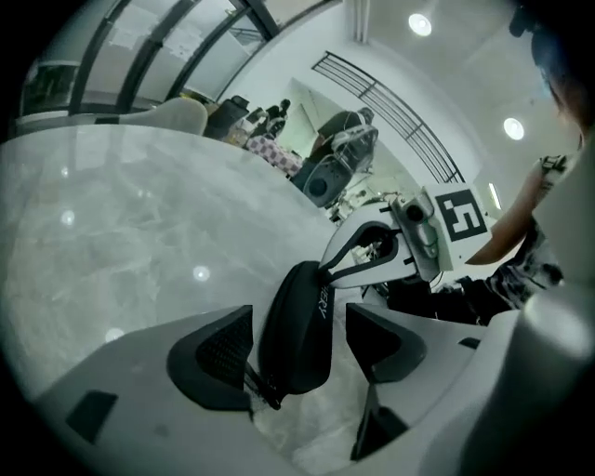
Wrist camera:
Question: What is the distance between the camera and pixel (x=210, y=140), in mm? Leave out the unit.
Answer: 351

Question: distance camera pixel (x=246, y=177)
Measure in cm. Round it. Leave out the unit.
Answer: 35

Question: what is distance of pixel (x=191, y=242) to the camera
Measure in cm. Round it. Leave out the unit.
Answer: 13

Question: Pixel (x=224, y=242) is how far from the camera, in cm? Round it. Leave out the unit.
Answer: 17

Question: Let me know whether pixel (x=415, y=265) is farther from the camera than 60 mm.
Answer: yes

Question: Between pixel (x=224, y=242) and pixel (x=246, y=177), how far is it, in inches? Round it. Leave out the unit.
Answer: 10

